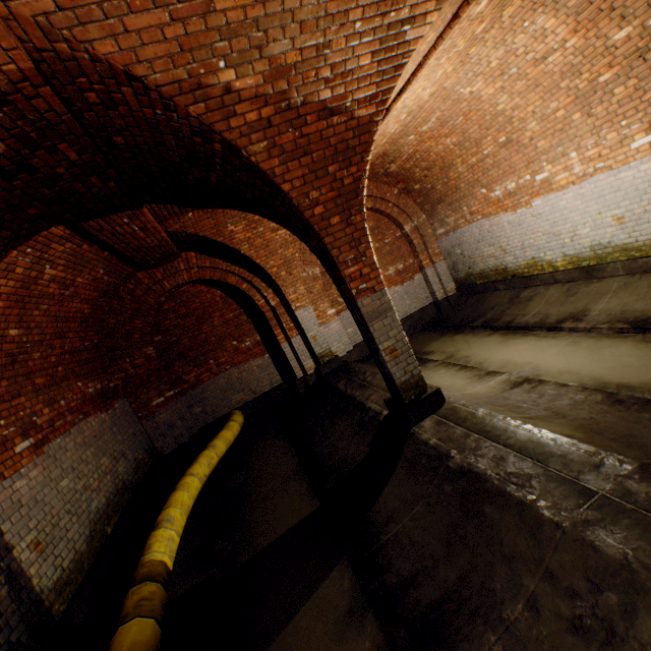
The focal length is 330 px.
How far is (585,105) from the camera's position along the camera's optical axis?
203 inches

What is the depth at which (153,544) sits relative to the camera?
4.04 meters

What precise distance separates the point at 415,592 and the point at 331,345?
669 cm

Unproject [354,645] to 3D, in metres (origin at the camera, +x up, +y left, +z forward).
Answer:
(-2.58, -0.23, 2.63)

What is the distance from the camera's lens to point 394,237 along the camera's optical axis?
398 inches

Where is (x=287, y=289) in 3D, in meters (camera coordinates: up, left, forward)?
(0.94, 1.00, 8.49)

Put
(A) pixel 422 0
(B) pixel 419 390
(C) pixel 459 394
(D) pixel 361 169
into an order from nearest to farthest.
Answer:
(A) pixel 422 0, (D) pixel 361 169, (B) pixel 419 390, (C) pixel 459 394

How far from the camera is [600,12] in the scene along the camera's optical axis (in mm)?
4164

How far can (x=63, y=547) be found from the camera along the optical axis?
13.1 ft

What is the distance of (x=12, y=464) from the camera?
3.87 metres

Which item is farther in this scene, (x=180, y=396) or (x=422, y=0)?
(x=180, y=396)

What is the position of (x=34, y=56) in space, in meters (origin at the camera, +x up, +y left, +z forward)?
(1.75, 1.89, 2.12)

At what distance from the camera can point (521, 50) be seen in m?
4.84

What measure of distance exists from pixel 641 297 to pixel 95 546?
907cm

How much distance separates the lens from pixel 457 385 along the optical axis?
5.45 m

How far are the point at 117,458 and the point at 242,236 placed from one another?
512 cm

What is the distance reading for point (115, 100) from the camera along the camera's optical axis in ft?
8.64

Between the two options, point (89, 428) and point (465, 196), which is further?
point (465, 196)

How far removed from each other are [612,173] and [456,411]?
491cm

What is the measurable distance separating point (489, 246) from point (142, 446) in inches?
382

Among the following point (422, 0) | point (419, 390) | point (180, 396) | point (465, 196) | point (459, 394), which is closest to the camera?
point (422, 0)

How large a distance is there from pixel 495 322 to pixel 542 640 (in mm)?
6404
